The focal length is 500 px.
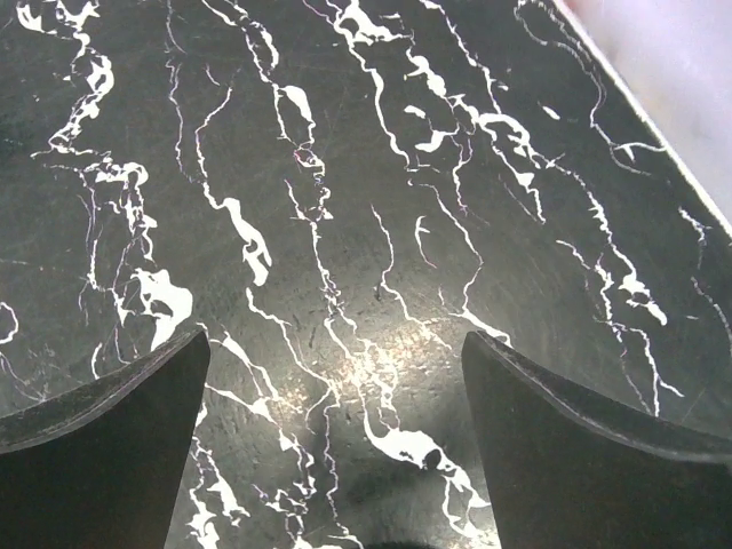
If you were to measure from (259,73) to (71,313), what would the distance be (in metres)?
0.168

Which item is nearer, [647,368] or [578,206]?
[647,368]

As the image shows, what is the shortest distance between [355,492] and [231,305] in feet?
0.349

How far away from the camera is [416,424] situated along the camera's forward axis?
22.5 centimetres

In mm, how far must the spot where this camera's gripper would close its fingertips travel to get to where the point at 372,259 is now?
103

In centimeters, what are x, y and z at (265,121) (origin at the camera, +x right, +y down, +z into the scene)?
(-5.6, -8.4, 27.2)

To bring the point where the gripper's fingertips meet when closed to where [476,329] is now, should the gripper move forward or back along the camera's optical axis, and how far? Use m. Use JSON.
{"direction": "forward", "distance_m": 0.085}

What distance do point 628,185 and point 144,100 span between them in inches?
10.47

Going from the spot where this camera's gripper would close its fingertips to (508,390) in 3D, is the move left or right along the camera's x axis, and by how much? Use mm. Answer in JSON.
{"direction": "right", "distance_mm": 42}

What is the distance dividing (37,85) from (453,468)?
32.3 cm

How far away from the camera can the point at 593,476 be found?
0.075m

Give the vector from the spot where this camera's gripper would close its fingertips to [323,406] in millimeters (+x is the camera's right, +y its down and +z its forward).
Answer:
(-10, 40, 82)

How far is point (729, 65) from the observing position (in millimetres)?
233

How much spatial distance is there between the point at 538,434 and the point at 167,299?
0.206 m

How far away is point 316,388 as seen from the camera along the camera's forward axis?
233mm

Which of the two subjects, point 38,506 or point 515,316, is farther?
point 515,316

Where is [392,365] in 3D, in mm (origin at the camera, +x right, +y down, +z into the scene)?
(12, 43, 233)

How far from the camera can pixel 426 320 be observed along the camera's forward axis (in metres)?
0.237

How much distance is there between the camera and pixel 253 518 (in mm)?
220

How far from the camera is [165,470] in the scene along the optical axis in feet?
0.368

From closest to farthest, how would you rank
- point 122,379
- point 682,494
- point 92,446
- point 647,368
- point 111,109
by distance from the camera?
1. point 682,494
2. point 92,446
3. point 122,379
4. point 647,368
5. point 111,109

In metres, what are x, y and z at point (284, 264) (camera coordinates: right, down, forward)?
(-0.042, -0.005, 0.250)

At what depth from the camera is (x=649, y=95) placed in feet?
0.875

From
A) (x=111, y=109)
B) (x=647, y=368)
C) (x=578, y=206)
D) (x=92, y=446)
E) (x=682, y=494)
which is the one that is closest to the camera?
(x=682, y=494)

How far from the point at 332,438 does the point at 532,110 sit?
193 mm

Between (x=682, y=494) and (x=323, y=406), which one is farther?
(x=323, y=406)

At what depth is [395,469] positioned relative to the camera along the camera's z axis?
22.1 centimetres
